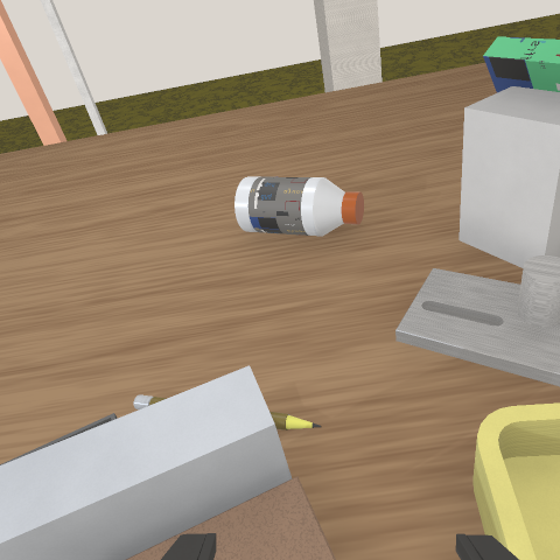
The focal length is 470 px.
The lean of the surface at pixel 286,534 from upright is 90°.
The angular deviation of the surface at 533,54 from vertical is 57°.
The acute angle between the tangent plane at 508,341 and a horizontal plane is 0°.
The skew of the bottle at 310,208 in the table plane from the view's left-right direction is 23°.
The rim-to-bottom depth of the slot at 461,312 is 0.9 cm.
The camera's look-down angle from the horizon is 35°.
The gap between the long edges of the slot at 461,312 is 1.1 cm.
